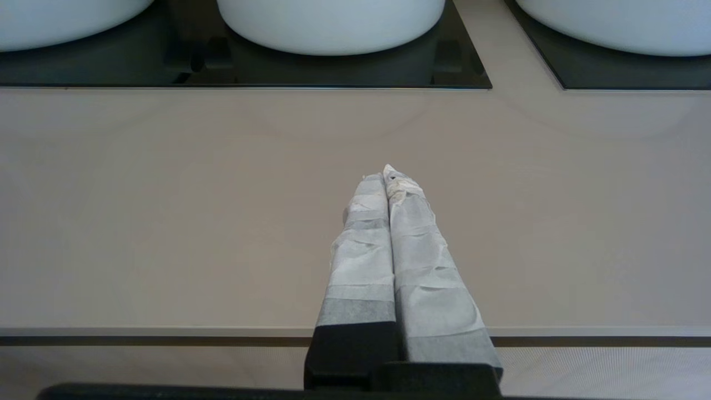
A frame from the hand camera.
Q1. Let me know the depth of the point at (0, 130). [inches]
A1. About 13.7 in.

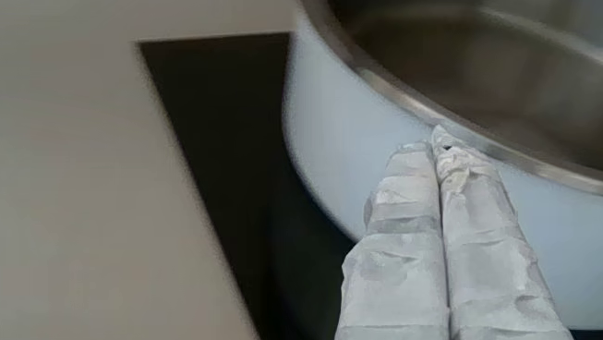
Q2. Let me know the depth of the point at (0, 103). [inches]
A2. About 16.0 in.

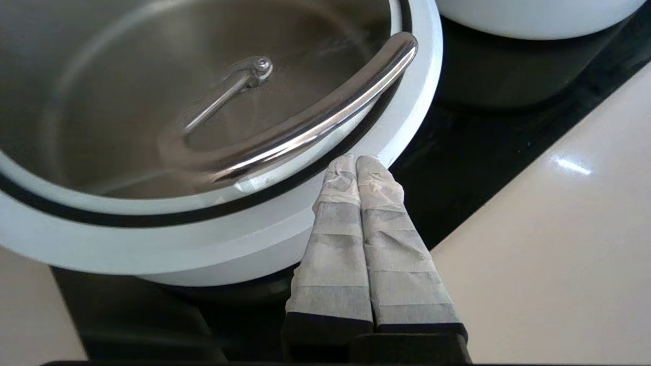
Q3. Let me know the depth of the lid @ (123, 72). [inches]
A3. About 13.5 in.

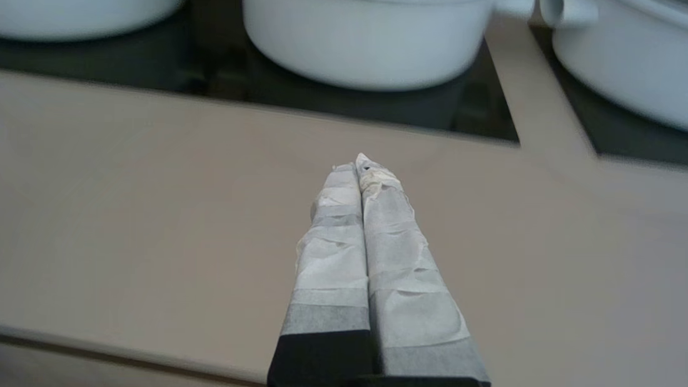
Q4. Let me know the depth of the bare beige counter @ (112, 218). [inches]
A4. About 12.2 in.

